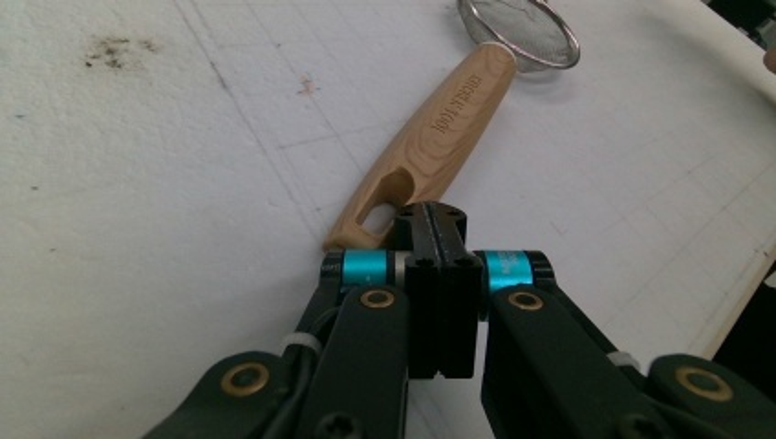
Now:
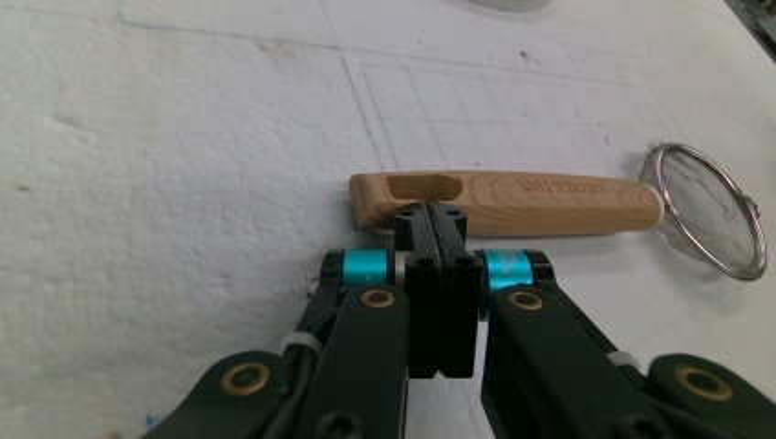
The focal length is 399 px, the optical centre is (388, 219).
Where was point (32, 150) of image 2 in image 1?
out of view
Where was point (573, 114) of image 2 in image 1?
out of view
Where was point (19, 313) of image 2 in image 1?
out of view
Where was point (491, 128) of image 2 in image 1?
out of view
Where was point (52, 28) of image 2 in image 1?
out of view
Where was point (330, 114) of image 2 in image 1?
out of view
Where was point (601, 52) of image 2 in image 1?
out of view
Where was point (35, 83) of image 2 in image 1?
out of view
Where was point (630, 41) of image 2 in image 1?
out of view
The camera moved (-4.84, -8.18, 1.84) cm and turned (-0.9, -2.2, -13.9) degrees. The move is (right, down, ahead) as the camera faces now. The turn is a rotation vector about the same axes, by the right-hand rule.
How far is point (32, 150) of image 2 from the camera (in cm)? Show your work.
Same point in image 1: out of view, so can't triangulate
Depth by eye ≈ 8.4 cm
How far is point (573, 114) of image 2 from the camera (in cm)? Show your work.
Same point in image 1: out of view, so can't triangulate
Depth by eye ≈ 19.5 cm
